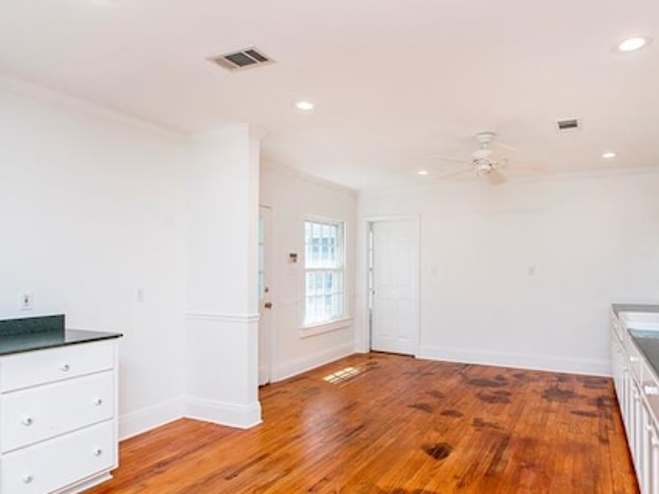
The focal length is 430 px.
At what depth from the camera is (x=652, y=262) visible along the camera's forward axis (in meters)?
4.63

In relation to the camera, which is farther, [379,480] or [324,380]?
[324,380]

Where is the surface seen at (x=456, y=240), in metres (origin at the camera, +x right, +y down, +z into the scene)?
(1.83, -0.09, 5.94)

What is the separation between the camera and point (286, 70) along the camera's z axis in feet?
8.97

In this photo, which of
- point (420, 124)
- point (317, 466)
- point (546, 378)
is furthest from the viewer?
point (546, 378)

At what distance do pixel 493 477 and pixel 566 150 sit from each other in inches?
126

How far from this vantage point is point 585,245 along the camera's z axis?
197 inches

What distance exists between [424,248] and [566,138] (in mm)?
2794

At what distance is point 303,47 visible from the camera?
7.96 ft

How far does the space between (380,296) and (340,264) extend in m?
0.83

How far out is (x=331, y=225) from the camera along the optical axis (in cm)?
646

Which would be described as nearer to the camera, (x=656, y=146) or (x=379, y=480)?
(x=379, y=480)

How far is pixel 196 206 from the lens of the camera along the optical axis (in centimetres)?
416

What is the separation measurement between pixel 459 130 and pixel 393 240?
3.11 meters

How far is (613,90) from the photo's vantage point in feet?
8.85

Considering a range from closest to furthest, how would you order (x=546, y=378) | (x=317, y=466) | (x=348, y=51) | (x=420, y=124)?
1. (x=348, y=51)
2. (x=317, y=466)
3. (x=420, y=124)
4. (x=546, y=378)

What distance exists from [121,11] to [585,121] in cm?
323

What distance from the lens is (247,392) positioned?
379cm

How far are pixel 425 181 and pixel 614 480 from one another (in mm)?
4242

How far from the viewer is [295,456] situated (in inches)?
124

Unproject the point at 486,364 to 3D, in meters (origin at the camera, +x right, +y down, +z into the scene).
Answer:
(2.15, 1.61, 5.59)

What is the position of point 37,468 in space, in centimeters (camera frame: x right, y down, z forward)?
(-158, 123, 263)

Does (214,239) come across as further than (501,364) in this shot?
No
